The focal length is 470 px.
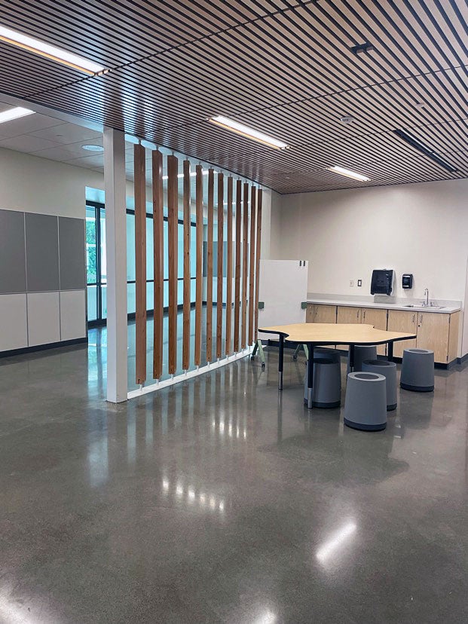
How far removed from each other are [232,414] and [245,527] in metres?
2.25

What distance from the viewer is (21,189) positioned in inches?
315

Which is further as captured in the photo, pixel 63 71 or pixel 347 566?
pixel 63 71

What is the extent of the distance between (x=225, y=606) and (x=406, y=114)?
4.44 m

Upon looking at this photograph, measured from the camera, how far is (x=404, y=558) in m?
2.74

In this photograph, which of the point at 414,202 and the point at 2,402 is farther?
the point at 414,202

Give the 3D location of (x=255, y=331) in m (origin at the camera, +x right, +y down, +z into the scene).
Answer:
(0.38, 0.34, 8.41)

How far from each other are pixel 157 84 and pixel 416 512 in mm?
3874

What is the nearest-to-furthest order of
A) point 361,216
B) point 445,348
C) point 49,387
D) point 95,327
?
1. point 49,387
2. point 445,348
3. point 361,216
4. point 95,327

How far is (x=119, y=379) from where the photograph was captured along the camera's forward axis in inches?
218

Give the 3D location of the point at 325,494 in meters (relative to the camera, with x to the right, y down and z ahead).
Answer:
(0.67, 1.35, 3.48)

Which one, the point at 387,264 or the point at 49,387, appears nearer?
the point at 49,387

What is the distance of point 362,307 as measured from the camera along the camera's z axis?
8.15m

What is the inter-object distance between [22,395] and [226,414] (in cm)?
262

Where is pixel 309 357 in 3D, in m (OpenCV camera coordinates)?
(0.88, 0.53, 5.46)

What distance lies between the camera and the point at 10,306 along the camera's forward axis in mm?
7883

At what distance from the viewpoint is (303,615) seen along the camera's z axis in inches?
90.0

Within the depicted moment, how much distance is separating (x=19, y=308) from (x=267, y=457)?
571 cm

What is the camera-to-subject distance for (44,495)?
342 centimetres

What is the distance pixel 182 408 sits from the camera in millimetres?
5449

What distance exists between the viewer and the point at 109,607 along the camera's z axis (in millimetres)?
2314

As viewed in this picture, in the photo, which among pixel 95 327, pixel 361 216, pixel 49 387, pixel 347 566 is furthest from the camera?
pixel 95 327

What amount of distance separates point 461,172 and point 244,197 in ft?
11.1
